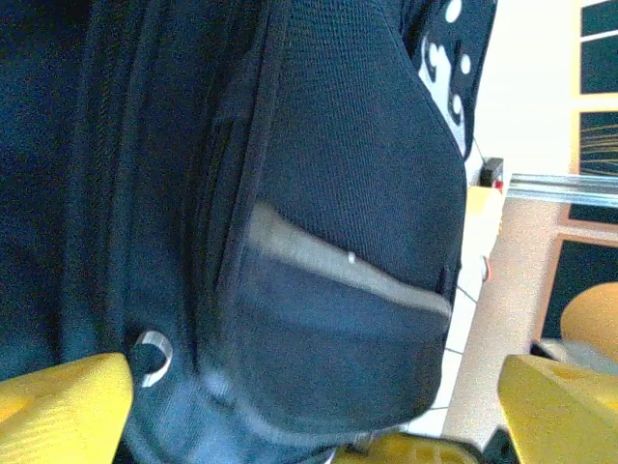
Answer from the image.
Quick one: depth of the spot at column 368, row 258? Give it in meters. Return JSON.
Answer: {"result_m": 0.170}
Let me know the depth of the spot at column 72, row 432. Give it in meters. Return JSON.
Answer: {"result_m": 0.072}
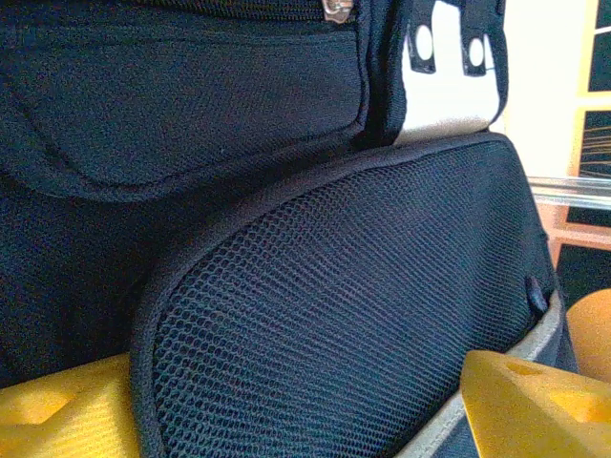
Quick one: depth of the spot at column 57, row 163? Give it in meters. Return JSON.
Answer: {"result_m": 0.072}
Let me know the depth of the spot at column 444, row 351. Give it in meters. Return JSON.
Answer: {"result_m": 0.148}
